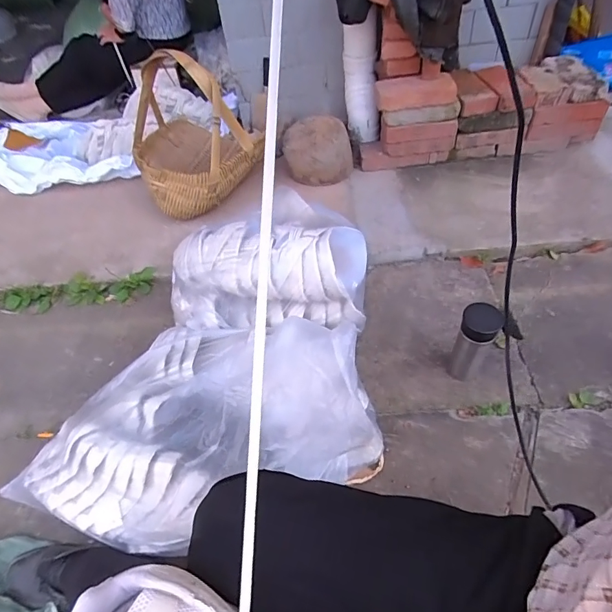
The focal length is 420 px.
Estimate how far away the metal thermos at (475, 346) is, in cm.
90.4
